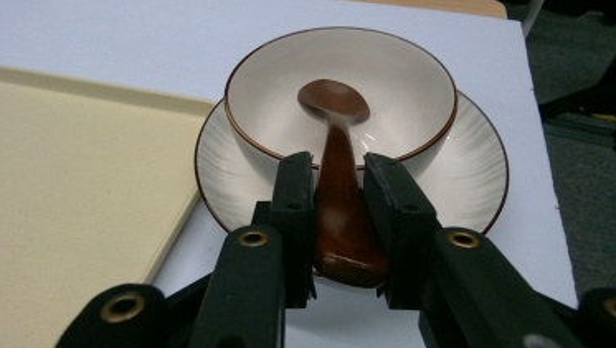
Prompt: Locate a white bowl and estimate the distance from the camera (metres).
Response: column 387, row 88, 0.212 m

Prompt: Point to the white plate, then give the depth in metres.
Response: column 474, row 170, 0.212 m

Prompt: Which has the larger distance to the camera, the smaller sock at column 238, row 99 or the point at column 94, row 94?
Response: I can't spot any smaller sock.

